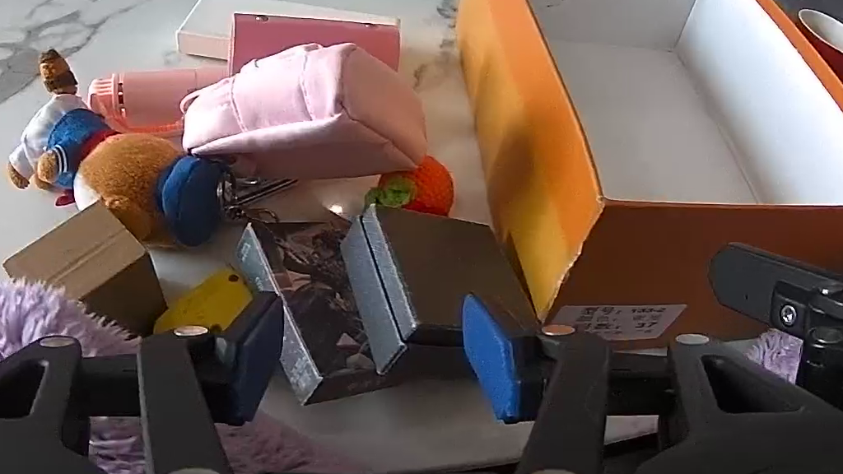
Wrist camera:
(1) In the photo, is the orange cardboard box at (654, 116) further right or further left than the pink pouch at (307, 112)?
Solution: Right.
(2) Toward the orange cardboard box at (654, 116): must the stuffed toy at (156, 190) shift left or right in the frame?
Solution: Right.
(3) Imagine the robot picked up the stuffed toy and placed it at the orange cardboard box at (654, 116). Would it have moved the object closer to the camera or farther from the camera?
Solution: Farther.
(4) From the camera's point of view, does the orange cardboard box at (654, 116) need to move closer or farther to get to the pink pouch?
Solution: Closer.
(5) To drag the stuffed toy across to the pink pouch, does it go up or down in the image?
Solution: Up.
